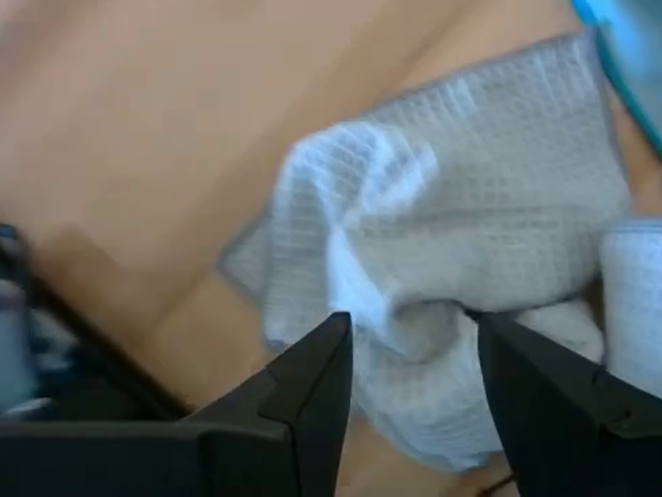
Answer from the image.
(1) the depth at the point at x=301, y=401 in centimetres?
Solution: 6.3
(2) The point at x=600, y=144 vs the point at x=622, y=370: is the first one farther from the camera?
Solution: yes
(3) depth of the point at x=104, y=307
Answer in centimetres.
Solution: 26.2
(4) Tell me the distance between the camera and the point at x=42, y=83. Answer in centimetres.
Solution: 25.4
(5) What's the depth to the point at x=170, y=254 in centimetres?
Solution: 25.8
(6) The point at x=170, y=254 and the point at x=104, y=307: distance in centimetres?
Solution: 4.8
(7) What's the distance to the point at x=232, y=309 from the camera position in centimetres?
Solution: 25.9
